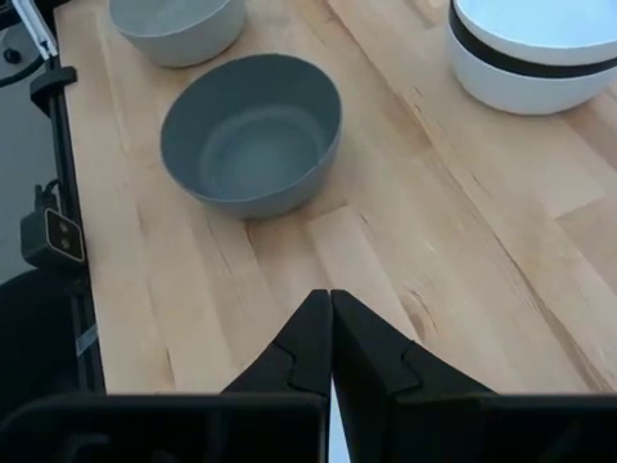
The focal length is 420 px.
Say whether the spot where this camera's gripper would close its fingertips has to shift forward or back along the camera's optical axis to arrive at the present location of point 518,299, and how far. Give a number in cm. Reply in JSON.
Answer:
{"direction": "forward", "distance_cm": 19.9}

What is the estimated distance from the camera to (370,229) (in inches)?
13.88

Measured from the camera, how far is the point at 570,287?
12.07 inches

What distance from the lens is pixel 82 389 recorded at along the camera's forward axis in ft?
1.072

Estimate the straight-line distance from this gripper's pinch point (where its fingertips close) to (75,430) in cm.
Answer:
7.9

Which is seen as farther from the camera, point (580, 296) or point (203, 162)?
point (203, 162)

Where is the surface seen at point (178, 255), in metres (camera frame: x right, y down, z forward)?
(-0.117, 0.021, 0.370)

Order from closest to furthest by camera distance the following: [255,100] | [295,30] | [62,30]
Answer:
[255,100], [295,30], [62,30]

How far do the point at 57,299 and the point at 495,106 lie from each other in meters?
0.431

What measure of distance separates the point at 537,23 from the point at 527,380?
32.4 centimetres

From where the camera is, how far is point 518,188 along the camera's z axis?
34.9 centimetres

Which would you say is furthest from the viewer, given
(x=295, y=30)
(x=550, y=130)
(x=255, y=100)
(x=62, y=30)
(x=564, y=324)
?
(x=62, y=30)

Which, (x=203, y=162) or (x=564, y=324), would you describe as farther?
(x=203, y=162)

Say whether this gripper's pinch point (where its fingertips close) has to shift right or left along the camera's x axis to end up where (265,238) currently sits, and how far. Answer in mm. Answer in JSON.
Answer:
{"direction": "left", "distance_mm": 45}

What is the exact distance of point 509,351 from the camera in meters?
0.293

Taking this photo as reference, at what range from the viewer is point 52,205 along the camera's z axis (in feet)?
1.254

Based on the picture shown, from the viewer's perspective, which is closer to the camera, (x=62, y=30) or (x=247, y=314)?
(x=247, y=314)

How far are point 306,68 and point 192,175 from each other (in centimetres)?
14.2

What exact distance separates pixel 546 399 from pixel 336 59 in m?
0.461

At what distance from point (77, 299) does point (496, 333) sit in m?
0.347

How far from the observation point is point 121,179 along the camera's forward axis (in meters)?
0.422

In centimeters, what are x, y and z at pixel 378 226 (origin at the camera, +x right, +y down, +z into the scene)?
(5.8, -0.4, 35.2)

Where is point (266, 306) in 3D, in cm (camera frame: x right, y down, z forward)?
(-3.4, 6.0, 33.5)

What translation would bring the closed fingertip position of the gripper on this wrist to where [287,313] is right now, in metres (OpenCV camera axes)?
(-0.024, 0.045, 0.221)

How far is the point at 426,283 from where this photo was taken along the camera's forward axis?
1.063ft

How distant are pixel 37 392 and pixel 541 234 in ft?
1.415

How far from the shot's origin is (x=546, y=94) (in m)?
0.339
